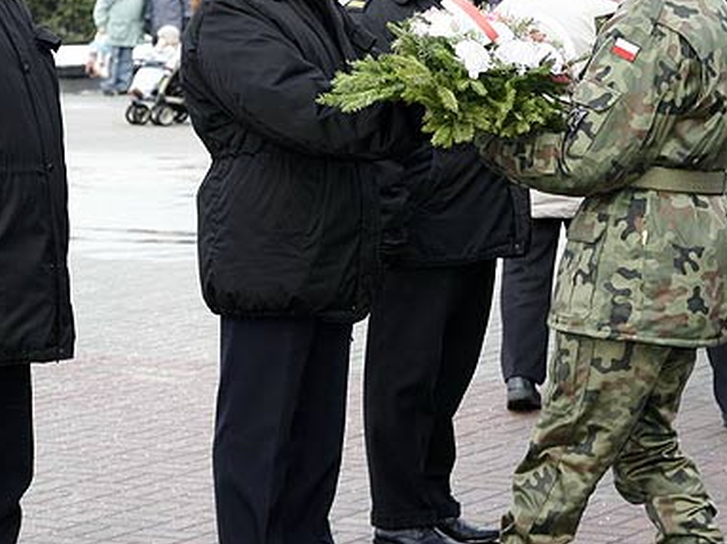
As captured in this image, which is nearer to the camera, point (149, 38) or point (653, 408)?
point (653, 408)

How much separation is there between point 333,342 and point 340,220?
0.43m

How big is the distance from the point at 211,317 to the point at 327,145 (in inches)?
242

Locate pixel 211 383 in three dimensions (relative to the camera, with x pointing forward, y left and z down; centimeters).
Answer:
(1005, 68, 50)

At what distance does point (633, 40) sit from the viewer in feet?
18.0

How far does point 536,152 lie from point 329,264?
0.77 metres

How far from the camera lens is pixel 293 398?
6184 millimetres

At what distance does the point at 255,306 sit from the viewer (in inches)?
237

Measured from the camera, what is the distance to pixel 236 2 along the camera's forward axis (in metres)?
6.02

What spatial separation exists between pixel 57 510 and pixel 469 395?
260 cm

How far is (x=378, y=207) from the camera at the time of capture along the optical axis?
20.6ft

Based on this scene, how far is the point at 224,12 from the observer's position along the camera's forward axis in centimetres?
602

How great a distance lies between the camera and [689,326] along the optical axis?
561 cm

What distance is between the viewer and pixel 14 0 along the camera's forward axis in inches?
221

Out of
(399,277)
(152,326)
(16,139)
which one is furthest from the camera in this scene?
(152,326)

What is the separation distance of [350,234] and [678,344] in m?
1.00

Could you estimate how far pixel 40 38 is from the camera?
5616 millimetres

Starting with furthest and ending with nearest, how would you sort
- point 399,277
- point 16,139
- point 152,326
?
point 152,326, point 399,277, point 16,139

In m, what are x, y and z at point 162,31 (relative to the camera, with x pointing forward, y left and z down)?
(26.18, 2.34, -2.81)

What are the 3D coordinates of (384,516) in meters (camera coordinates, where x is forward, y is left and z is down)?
(7.01, -0.06, 0.76)

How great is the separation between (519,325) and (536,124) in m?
3.86

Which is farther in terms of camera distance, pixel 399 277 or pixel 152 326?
pixel 152 326

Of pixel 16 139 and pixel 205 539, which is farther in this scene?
pixel 205 539
